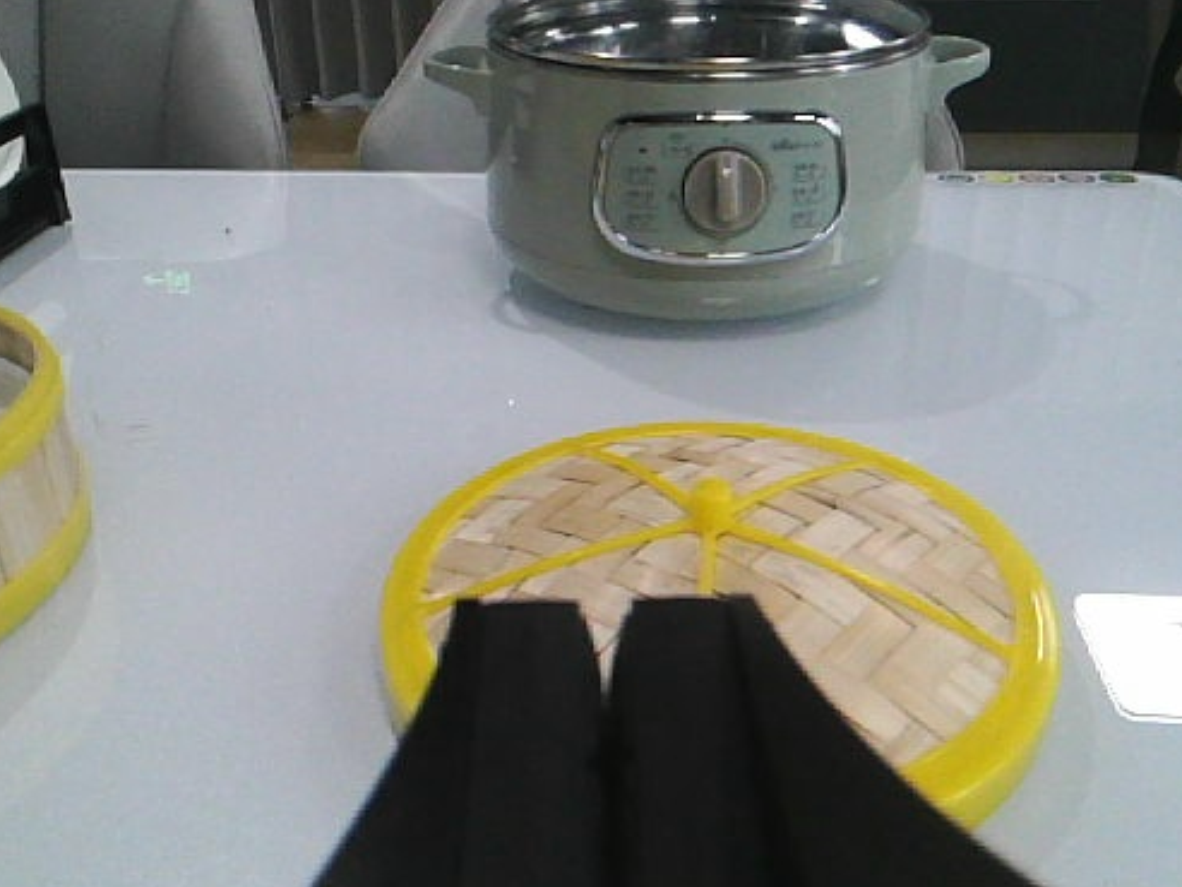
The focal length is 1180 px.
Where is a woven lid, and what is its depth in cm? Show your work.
Position in the image: (906, 599)
Edges: (411, 537), (1055, 658)
Size in pixels = sqrt((1055 - 411)**2 + (658 - 537)**2) = 655 px
Actual size ~ 21.3 cm
Depth = focal length * actual size / size in pixels = 1180 * 21.3 / 655 = 38.4 cm
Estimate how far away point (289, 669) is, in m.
0.388
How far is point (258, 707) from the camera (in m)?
0.372
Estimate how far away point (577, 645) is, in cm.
10.9
